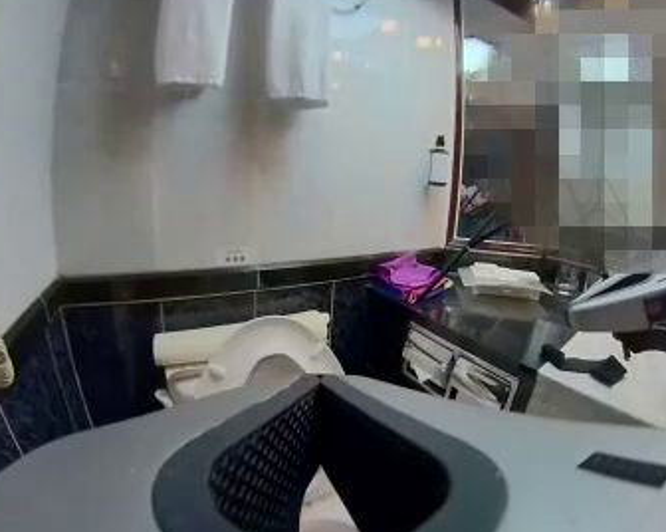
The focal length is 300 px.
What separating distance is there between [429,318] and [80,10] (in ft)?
3.52

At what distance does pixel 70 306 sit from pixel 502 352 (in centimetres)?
92.6

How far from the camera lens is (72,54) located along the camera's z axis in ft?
1.28

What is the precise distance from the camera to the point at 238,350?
0.56 metres

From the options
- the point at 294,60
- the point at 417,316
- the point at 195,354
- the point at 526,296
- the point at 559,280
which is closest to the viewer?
the point at 294,60

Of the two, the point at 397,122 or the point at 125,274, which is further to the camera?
the point at 397,122

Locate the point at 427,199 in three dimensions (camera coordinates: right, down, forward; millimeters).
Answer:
(320, -219, 974)

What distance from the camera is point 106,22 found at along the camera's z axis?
39.9 cm

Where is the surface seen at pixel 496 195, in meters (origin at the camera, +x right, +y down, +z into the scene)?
(0.634, -0.256, 1.062)

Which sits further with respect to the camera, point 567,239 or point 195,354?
point 567,239

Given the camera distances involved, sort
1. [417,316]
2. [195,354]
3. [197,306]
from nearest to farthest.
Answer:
[195,354] → [197,306] → [417,316]

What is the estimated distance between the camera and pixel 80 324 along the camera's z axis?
1.821ft

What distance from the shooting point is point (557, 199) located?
0.94 meters

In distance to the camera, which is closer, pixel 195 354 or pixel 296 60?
pixel 296 60

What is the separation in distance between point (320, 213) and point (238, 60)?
433 mm

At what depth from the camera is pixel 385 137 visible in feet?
2.71

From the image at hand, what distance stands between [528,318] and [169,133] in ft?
3.19

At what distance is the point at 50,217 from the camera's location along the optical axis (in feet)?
1.52

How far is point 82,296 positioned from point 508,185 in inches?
54.39

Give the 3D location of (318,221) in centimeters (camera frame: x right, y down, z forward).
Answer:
(-3.9, -11.8, 78.9)

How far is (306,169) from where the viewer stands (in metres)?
0.73

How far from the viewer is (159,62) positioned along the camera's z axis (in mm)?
430

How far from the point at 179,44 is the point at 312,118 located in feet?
1.19
